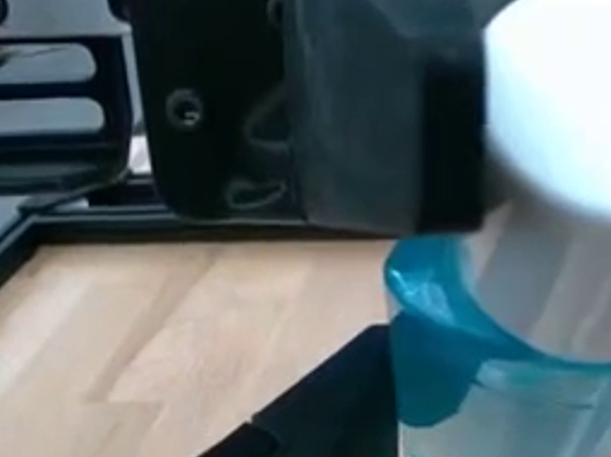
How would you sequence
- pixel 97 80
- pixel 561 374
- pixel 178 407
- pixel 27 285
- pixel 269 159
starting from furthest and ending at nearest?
pixel 27 285 → pixel 178 407 → pixel 97 80 → pixel 269 159 → pixel 561 374

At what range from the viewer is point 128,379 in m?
0.445

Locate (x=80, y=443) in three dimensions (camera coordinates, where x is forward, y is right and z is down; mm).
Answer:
(409, -107, 106)

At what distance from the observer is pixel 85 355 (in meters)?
0.472

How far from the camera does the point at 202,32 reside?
0.103 meters

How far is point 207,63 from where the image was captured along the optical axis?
0.105m

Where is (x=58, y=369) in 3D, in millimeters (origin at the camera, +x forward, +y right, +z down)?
(465, -133, 78)

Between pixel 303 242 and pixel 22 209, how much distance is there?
20.8 centimetres

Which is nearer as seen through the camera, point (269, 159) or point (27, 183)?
point (269, 159)

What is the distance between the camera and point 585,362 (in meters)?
0.065

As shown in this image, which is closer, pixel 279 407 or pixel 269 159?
pixel 279 407

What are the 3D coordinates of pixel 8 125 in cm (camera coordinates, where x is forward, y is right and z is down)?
(14.3, -4.9, -1.7)

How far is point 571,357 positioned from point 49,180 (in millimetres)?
98

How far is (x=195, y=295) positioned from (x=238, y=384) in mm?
96

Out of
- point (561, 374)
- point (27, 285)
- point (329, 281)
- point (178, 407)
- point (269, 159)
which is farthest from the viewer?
point (27, 285)

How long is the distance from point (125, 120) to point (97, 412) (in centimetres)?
31.9

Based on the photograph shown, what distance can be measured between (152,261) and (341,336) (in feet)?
0.546

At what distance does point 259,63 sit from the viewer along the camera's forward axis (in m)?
0.105

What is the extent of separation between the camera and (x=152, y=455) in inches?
15.43

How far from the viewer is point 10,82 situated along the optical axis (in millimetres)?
138

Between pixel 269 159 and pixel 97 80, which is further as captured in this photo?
pixel 97 80

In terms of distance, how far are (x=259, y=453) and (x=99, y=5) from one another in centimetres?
7.6

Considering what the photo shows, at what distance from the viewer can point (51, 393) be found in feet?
1.468
